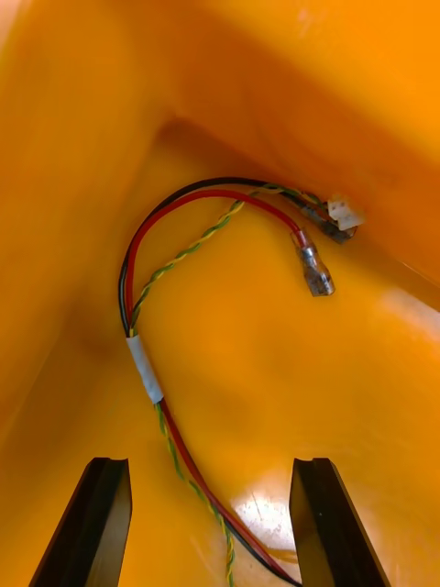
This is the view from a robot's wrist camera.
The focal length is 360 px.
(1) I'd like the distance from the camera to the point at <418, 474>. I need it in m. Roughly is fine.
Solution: 0.13 m
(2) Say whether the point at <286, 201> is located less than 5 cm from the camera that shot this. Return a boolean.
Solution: false
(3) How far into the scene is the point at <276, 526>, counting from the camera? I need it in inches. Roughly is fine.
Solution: 5 in
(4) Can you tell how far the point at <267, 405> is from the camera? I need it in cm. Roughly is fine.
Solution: 12 cm
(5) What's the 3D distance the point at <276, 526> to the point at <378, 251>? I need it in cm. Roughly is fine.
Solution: 11 cm
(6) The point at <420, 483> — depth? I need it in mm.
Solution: 127 mm
